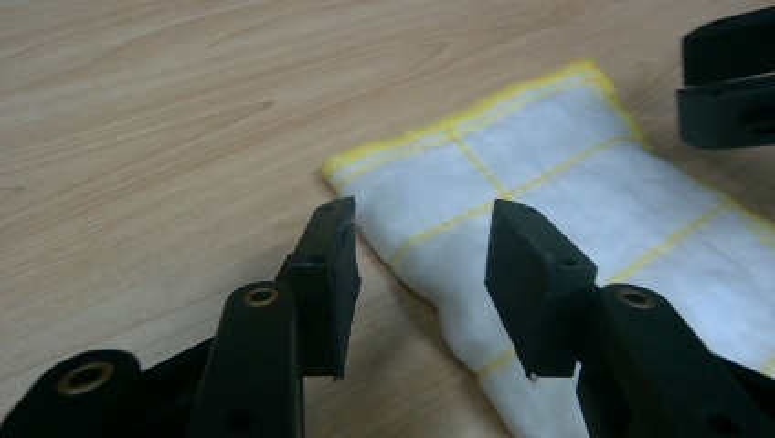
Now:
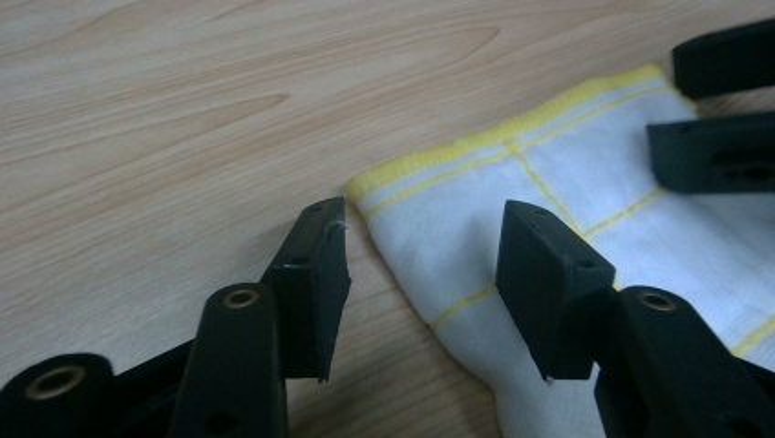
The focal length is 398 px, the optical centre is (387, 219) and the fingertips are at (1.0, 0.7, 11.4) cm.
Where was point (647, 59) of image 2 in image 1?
[570, 63]
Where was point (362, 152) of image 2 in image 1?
[333, 143]
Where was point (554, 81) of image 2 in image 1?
[491, 83]
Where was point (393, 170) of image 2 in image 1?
[355, 153]
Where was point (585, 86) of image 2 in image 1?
[515, 86]
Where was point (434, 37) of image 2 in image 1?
[390, 53]
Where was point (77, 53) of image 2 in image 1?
[102, 76]
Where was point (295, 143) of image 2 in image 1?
[280, 138]
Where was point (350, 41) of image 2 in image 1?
[321, 58]
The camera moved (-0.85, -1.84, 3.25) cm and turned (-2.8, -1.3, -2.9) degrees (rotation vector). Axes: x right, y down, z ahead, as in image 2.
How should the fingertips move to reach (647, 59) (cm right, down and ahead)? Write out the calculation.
Match in image 1: (570, 63)
Lens distortion: small
Without the rotation = (570, 63) rotated by (2.8, 1.3, 2.9) degrees = (593, 48)
Disparity in x = 593 - 647 = -54 px
Pixels from centre = 593 - 387 = 206 px
Depth = (focal length * move right - pixels from centre * move ahead) / disparity = (398 * (-0.85) - 206 * 3.25) / (-54) = (-338.3 - 669.5) / (-54) = -1007.8 / (-54) = 18.7 cm
Right of the camera: about 12.4 cm
Down from the camera: about -7.6 cm
Offset = (right, down, depth) - fingertips = (12.4, -7.6, 18.7) - (1.0, 0.7, 11.4) = (11.4, -8.3, 7.3) cm
Is that point where the fingertips would close? no
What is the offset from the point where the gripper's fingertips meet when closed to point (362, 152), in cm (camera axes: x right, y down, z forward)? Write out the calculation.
Match in image 1: (333, 143)
Lens distortion: small
Without the rotation = (333, 143) rotated by (2.8, 1.3, 2.9) degrees = (346, 120)
Disparity in y = 120 - 152 = -32 px
Pixels from centre = 120 - 219 = -99 px
Depth = (focal length * move down - pixels from centre * move ahead) / disparity = (398 * (-1.84) - (-99) * 3.25) / (-32) = (-732.32 - (-321.75)) / (-32) = -410.57 / (-32) = 12.8 cm
Right of the camera = (x - centre x) * depth / focal length = (362 - 387) * 12.8 / 398 = -0.8 cm
Down from the camera = (y - centre y) * depth / focal length = (152 - 219) * 12.8 / 398 = -2.2 cm
Offset = (right, down, depth) - fingertips = (-0.8, -2.2, 12.8) - (1.0, 0.7, 11.4) = (-1.8, -2.9, 1.4) cm
Is that point where the fingertips would close? no
